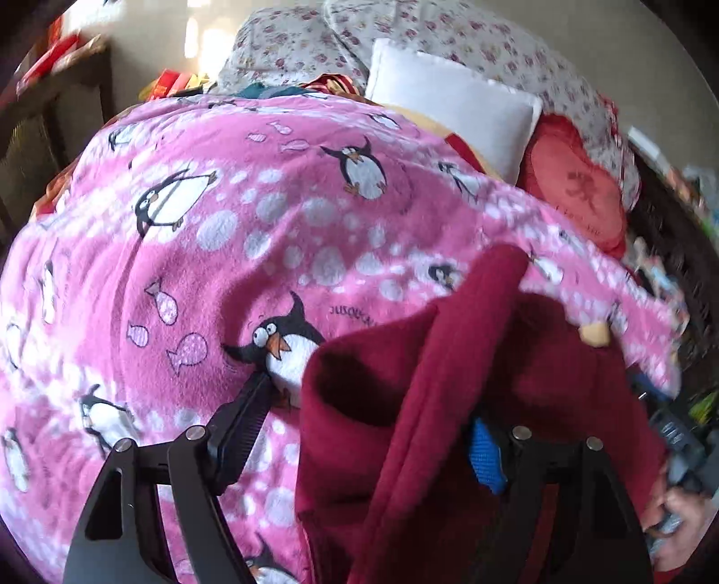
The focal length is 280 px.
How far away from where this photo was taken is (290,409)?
103mm

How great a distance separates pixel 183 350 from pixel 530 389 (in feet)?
0.487

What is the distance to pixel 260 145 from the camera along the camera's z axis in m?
0.149

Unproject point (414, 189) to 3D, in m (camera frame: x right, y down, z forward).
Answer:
(0.043, -0.084, 0.192)

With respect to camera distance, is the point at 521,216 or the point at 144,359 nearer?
the point at 144,359

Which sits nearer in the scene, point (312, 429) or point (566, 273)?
point (312, 429)

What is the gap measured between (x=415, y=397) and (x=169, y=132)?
0.886 ft

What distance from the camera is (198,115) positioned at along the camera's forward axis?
7.12 inches

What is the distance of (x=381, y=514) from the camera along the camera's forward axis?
0.231 feet

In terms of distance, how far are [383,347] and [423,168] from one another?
0.575ft

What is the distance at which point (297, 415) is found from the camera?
104 mm

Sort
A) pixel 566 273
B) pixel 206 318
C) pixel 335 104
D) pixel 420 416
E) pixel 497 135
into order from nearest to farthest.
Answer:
pixel 420 416 → pixel 206 318 → pixel 566 273 → pixel 335 104 → pixel 497 135

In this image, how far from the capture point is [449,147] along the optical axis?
27.8 cm

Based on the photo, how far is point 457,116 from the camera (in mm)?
418

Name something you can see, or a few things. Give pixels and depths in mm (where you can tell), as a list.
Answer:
- dark cabinet (49, 126)
- pink penguin blanket (202, 234): 115 mm
- dark red fleece garment (404, 426): 76 mm
- floral duvet (449, 40)

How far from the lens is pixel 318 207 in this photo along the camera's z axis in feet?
0.479

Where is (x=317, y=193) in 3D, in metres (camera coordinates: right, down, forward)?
(-0.023, -0.062, 0.149)

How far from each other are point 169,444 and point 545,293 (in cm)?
23.8
